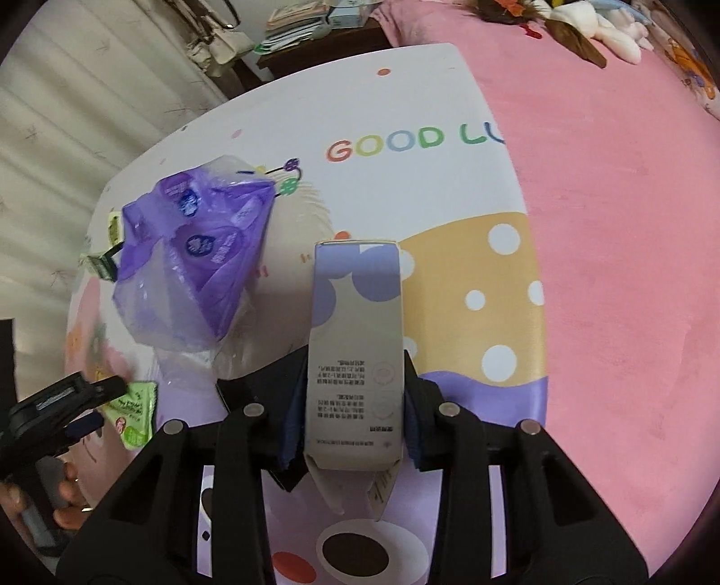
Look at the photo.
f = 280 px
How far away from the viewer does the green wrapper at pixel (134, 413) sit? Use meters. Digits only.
0.162
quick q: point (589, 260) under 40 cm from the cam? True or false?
True.
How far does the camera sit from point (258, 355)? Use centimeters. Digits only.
14.8
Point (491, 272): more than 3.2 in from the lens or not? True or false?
True.
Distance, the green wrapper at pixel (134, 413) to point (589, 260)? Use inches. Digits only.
18.7
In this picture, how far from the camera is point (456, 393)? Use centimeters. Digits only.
11.4
